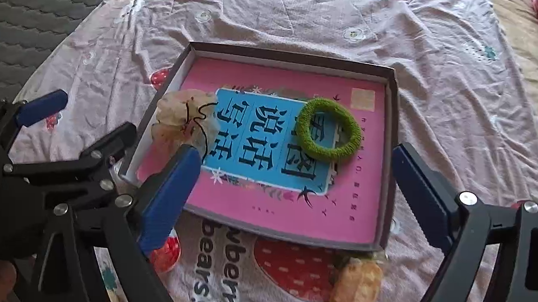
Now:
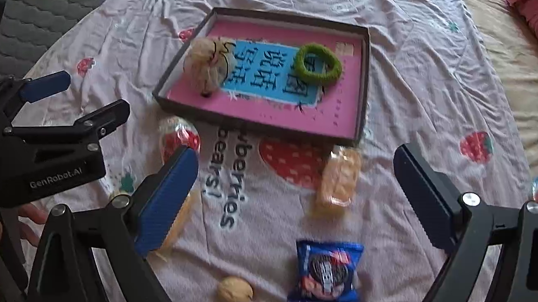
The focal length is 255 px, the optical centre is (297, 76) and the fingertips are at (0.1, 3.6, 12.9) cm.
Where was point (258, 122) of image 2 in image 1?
[251, 222]
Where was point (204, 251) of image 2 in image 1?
out of view
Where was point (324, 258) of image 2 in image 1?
out of view
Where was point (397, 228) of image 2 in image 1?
out of view
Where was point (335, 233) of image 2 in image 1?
out of view
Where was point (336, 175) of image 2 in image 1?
[352, 295]
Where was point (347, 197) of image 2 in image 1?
out of view
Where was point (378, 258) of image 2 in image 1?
out of view
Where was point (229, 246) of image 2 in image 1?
out of view
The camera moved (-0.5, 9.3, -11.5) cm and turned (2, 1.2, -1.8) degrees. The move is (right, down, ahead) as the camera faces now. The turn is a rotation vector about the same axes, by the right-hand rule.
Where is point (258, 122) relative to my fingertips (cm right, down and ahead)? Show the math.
In image 1: (251, 222)
Lens distortion: too large to triangulate
Depth by eye ≈ 31.4 cm
Right of the camera ≈ -4.9 cm
Down from the camera ≈ 5.9 cm
From the fingertips = (right, down, depth) - fingertips = (-4.9, 5.9, 31.4) - (0.1, 3.6, 12.9) = (-5.0, 2.3, 18.5) cm
Between the fingers? no
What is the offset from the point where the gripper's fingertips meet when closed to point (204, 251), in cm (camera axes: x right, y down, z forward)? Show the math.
In image 1: out of view, so can't triangulate
Depth by eye ≈ 21.5 cm
Right of the camera ≈ -10.2 cm
Down from the camera ≈ 19.2 cm
From the fingertips = (right, down, depth) - fingertips = (-10.2, 19.2, 21.5) - (0.1, 3.6, 12.9) = (-10.3, 15.6, 8.6) cm
Between the fingers? no
